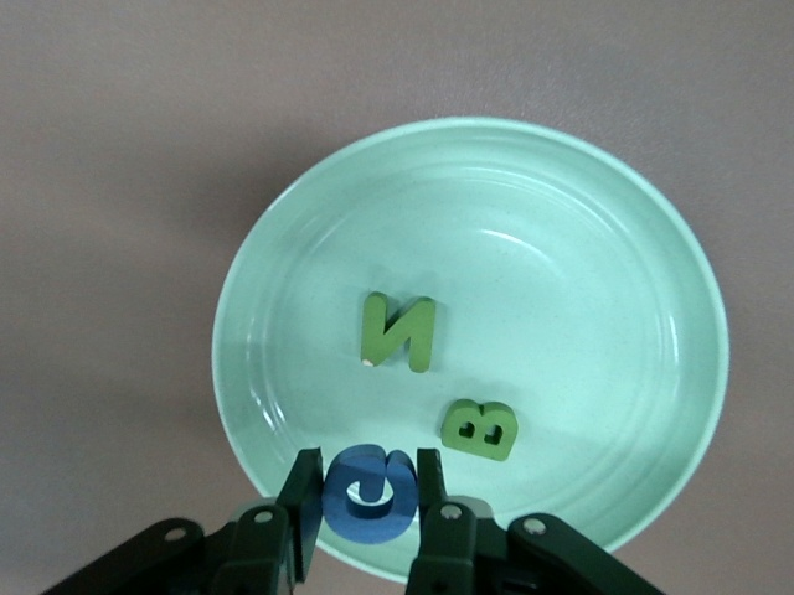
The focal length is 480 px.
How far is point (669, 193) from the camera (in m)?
0.19
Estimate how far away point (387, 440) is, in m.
0.22
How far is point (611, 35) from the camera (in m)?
0.17
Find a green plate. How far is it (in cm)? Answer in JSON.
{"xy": [521, 211], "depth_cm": 18.9}
